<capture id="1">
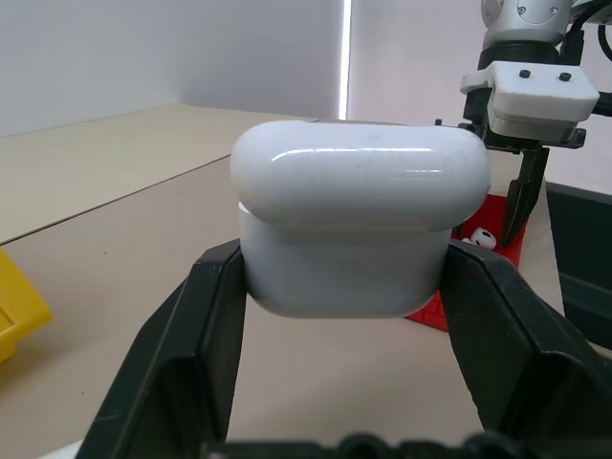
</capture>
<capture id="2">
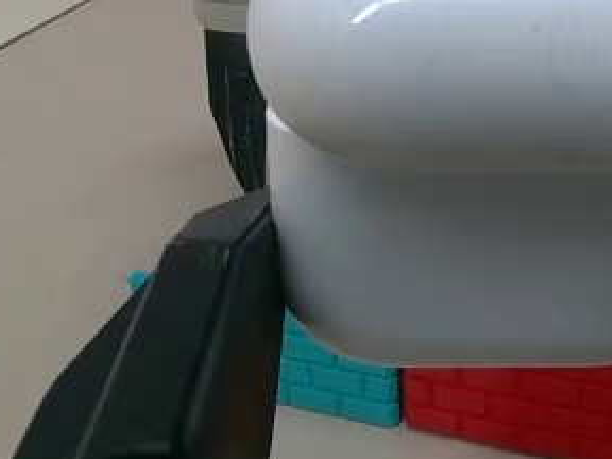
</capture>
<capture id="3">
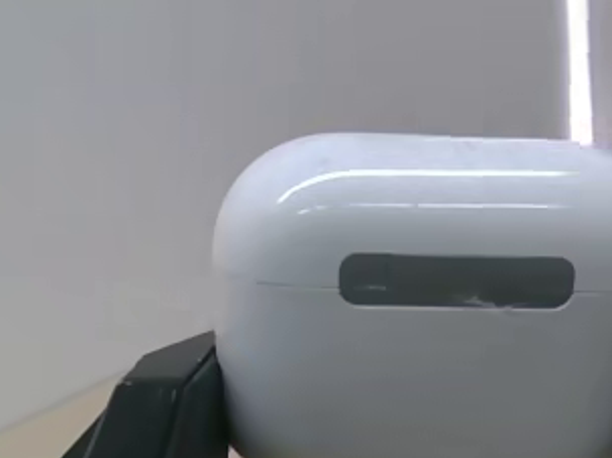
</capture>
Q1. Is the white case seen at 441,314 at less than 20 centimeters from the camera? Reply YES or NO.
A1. YES.

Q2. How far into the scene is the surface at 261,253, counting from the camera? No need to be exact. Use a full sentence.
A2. In this image, the depth of the surface at 261,253 is roughly 8 centimeters.

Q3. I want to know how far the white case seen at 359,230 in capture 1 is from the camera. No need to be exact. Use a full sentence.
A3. The depth of the white case seen at 359,230 in capture 1 is 8 centimeters.

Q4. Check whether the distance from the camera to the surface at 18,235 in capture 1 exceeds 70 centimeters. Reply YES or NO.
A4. NO.

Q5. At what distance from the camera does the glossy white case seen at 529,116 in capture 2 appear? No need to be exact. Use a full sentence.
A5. The glossy white case seen at 529,116 in capture 2 lies at roughly 7 centimeters from the camera.

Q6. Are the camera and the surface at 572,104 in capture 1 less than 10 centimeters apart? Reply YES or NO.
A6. NO.

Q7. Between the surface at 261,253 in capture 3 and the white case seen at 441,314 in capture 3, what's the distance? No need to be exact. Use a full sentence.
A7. The 3D distance between the surface at 261,253 in capture 3 and the white case seen at 441,314 in capture 3 comes to 2 centimeters.

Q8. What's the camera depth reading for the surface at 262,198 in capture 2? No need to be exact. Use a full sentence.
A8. The estimated depth of the surface at 262,198 in capture 2 from the camera is 10 centimeters.

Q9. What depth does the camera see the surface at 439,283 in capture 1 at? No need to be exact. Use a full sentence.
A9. Looking through the camera, the surface at 439,283 in capture 1 is about 9 centimeters away.

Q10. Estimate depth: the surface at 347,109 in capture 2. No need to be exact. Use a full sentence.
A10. From where the picture was taken, the surface at 347,109 in capture 2 is about 7 centimeters away.

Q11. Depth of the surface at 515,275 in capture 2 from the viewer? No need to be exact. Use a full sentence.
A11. The distance from the camera to the surface at 515,275 in capture 2 comes out to 9 centimeters.

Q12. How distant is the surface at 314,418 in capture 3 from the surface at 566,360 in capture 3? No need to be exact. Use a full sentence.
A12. As the crow flies, the surface at 566,360 in capture 3 to the surface at 314,418 in capture 3 is 3 centimeters.

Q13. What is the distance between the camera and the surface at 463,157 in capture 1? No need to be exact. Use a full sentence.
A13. Seen from the camera, the surface at 463,157 in capture 1 lies at a depth of 7 centimeters.

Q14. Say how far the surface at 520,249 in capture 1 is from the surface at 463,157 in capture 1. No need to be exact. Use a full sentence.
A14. From the surface at 520,249 in capture 1 to the surface at 463,157 in capture 1 it is 24 centimeters.

